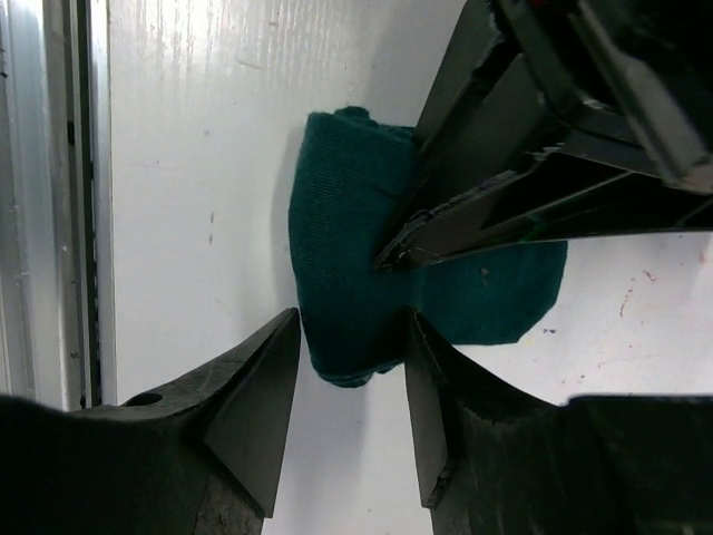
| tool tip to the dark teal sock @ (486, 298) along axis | 20 mm |
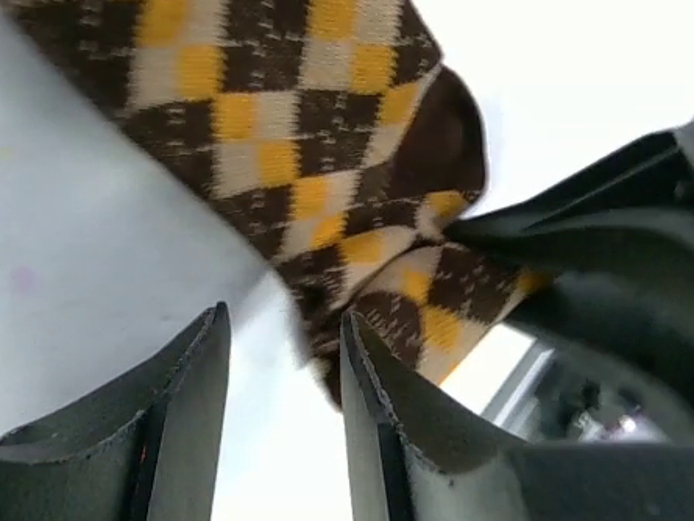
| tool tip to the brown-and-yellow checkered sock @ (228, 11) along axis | 46 mm |
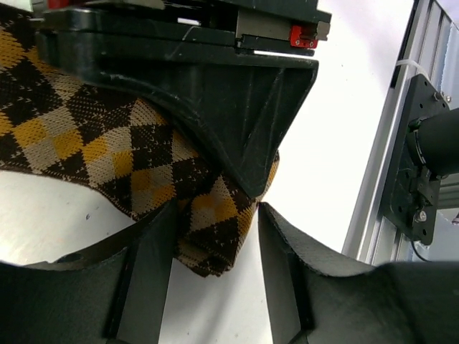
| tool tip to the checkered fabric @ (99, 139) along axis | 19 mm |
